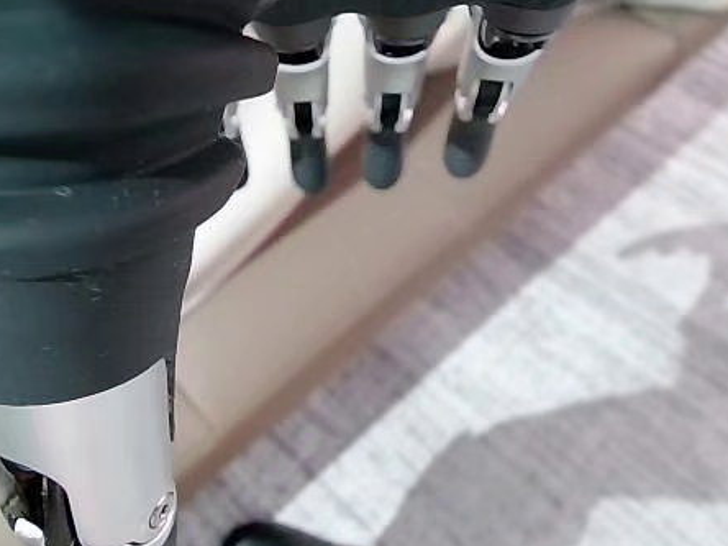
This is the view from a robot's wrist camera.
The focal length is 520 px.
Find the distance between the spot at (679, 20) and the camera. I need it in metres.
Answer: It's roughly 0.450 m from the lens.
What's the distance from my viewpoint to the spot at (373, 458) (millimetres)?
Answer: Depth: 528 mm.
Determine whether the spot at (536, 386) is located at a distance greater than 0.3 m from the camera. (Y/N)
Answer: Y
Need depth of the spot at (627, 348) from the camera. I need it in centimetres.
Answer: Roughly 59.0 cm.
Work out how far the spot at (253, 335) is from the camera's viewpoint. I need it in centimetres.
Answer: 33.0 cm from the camera.
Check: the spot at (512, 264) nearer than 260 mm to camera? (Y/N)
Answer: N
